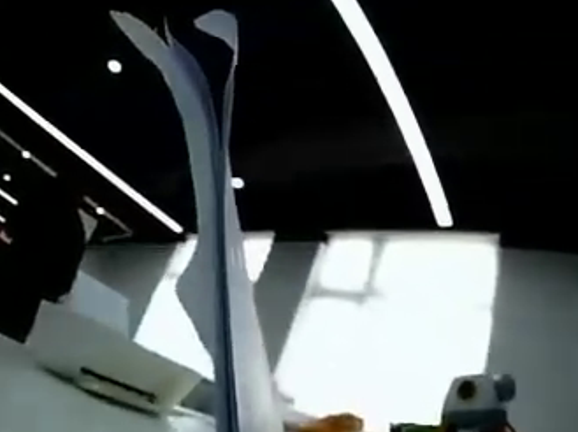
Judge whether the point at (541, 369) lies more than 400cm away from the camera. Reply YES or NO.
NO
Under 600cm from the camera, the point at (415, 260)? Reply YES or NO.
YES
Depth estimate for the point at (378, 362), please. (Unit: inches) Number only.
103.6
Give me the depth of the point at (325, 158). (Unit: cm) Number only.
322.2
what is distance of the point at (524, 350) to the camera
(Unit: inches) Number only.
81.4
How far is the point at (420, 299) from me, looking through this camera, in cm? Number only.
278.8
